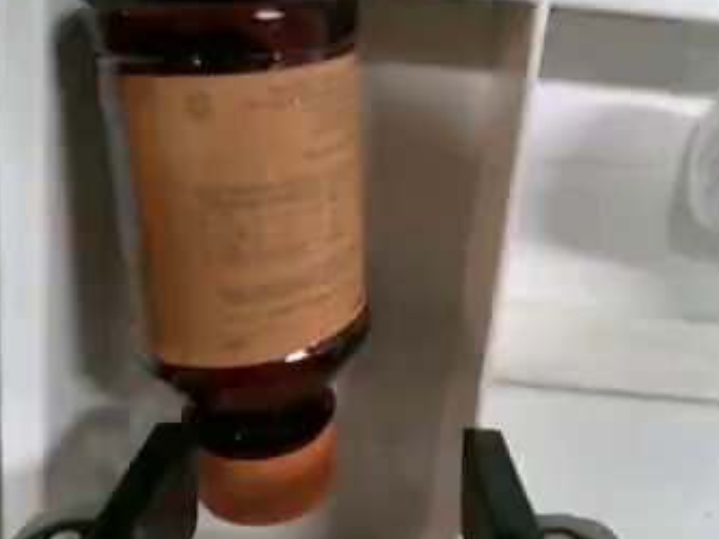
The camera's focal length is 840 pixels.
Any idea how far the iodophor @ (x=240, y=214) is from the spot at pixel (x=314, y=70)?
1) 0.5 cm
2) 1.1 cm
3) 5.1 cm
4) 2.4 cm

4

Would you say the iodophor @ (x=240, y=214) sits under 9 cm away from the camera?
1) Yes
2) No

2

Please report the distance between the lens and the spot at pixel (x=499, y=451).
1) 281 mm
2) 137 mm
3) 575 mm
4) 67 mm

2

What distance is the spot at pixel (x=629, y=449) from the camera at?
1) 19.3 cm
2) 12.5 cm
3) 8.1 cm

1

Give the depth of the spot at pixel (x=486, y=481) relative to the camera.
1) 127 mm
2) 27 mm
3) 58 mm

1

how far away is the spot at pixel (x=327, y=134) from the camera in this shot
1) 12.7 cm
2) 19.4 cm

1

